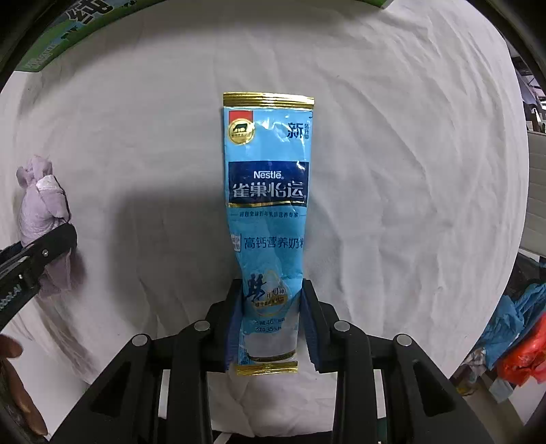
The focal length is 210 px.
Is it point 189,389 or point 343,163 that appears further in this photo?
point 343,163

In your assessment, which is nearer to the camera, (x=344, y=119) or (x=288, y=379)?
(x=344, y=119)

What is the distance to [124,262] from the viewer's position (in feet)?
0.33

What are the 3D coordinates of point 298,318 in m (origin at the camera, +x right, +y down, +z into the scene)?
(0.014, 0.044, 0.101)

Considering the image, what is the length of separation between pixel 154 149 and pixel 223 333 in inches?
3.52

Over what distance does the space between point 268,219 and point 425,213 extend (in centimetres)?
9.3

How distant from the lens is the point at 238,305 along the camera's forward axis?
87mm

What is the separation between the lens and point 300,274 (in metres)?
0.09

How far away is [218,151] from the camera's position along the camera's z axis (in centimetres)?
8.9

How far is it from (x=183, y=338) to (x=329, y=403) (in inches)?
5.92

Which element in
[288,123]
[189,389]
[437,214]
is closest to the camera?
[189,389]

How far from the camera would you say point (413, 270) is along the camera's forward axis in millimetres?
107

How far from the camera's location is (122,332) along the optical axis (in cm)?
11.0

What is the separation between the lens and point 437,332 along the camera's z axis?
0.12 metres

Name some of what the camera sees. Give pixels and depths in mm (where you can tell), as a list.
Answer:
- light blue Nestle powder sachet (268, 204): 85 mm
- cloth (41, 202)

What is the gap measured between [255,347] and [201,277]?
4.9 cm

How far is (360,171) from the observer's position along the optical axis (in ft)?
0.31

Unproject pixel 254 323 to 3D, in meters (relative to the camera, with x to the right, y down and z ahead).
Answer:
(-0.009, 0.046, 0.099)
